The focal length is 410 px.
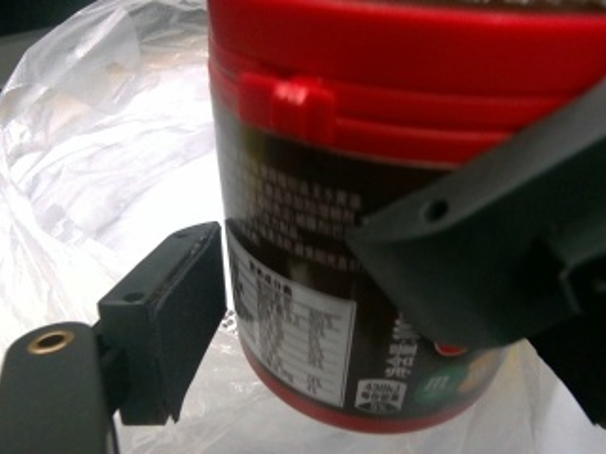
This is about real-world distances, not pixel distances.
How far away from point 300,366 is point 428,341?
0.087ft

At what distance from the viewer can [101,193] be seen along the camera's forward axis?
0.248m

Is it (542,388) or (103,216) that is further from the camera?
(103,216)

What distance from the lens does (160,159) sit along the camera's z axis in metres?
0.291

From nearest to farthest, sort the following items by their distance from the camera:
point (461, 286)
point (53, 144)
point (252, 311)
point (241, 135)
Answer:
point (461, 286), point (241, 135), point (252, 311), point (53, 144)

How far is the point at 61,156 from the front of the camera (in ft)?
0.719

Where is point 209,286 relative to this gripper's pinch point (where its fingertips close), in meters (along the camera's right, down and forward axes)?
(-0.040, 0.007, -0.009)

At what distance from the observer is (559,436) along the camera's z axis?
0.159 metres

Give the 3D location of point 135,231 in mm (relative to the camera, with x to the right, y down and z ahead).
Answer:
(-100, 3, 252)

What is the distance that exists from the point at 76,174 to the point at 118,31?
0.078 meters

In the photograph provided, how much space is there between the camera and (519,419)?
16.2 centimetres

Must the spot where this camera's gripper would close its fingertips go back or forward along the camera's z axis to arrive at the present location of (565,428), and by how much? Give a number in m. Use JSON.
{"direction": "forward", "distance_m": 0.048}

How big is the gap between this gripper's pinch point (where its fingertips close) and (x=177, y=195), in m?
0.194

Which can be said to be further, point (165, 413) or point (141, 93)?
point (141, 93)

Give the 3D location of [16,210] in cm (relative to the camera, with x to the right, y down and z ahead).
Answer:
(-9.8, -0.6, 14.7)

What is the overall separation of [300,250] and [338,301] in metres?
0.011

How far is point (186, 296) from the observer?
3.61 inches

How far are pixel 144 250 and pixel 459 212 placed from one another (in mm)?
230

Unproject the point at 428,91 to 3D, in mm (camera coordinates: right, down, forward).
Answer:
(12, -13, 38)

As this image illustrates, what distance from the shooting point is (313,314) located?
0.073 m

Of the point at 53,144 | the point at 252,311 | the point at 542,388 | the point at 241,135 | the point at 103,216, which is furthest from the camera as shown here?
the point at 103,216

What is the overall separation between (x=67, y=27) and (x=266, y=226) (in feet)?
0.578

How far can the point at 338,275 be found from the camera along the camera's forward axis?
0.065m

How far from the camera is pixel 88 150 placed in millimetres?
239

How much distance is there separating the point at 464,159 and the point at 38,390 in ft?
0.229

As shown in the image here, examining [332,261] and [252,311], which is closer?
[332,261]

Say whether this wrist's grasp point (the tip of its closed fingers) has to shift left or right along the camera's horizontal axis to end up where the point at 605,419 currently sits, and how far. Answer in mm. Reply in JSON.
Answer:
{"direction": "right", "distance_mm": 46}
